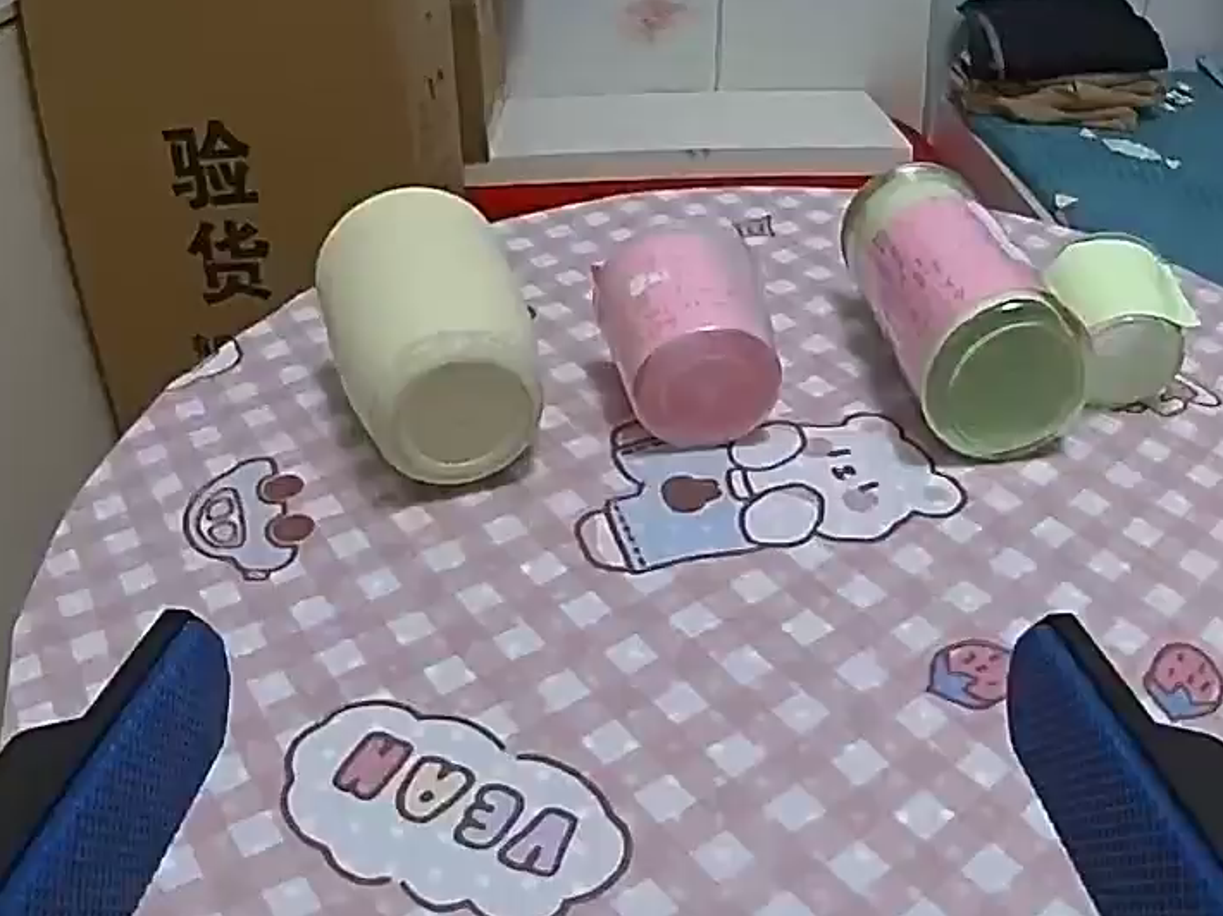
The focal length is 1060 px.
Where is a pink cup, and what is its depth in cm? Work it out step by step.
Pixel: (679, 302)
Endpoints: (657, 234), (722, 443)
Apparent size = sqrt((722 - 657)^2 + (443 - 234)^2) = 219 px
Physical size: about 8.3 cm
Depth = focal length * physical size / apparent size = 1060 * 8.3 / 219 = 40.2 cm
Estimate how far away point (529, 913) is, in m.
0.228
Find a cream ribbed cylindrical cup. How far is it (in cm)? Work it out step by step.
Pixel: (421, 293)
Endpoints: (338, 369), (523, 304)
Apparent size = sqrt((523 - 338)^2 + (369 - 304)^2) = 196 px
Physical size: about 6.9 cm
Depth = focal length * physical size / apparent size = 1060 * 6.9 / 196 = 37.3 cm
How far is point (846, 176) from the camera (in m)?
1.541
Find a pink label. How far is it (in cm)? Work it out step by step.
Pixel: (937, 262)
Endpoints: (881, 324), (994, 226)
Apparent size = sqrt((994 - 881)^2 + (324 - 226)^2) = 150 px
Physical size: about 5.9 cm
Depth = focal length * physical size / apparent size = 1060 * 5.9 / 150 = 41.7 cm
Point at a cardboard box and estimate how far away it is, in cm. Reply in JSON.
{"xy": [238, 61], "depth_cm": 104.1}
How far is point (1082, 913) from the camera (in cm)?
21.4
